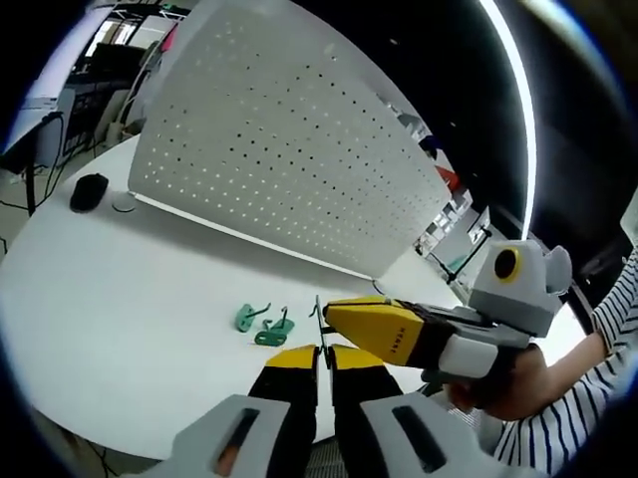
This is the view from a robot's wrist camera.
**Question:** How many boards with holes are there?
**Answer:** one

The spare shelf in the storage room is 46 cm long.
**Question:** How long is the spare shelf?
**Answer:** 46 cm

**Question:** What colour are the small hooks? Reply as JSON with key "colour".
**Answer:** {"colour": "green"}

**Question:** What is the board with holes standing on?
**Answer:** a white table

**Question:** Camera distance of the white perforated mounting plate @ (290, 150)? Measure in centimeters.
**Answer:** 33.1

**Question:** Work out how much farther the spot at (499, 212) lies from the camera than the spot at (282, 304) does. Measure in centimeters.
**Answer:** 298.8

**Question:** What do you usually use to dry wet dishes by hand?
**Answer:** a tea towel

